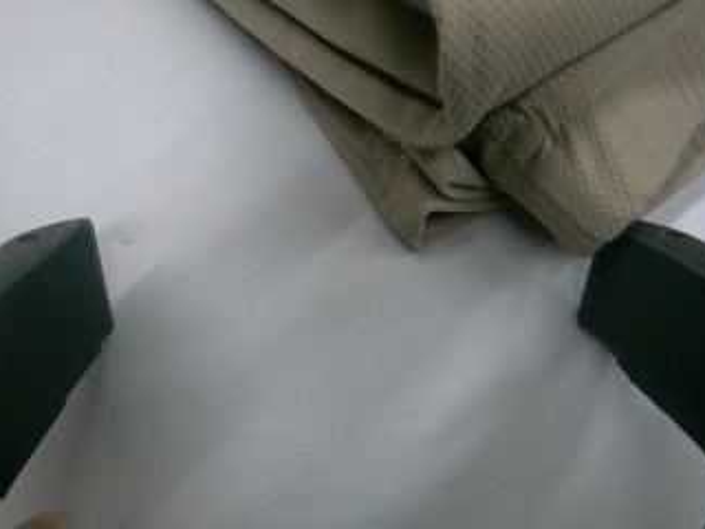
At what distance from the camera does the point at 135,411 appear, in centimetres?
Around 8.5 centimetres.
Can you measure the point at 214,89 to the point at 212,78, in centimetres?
0.3 centimetres or so.
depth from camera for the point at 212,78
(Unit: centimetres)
I'd say 11.3 centimetres.
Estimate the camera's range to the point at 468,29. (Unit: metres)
It's about 0.063 metres away.
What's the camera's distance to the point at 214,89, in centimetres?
It's roughly 11.2 centimetres from the lens.
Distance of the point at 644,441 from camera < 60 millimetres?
no
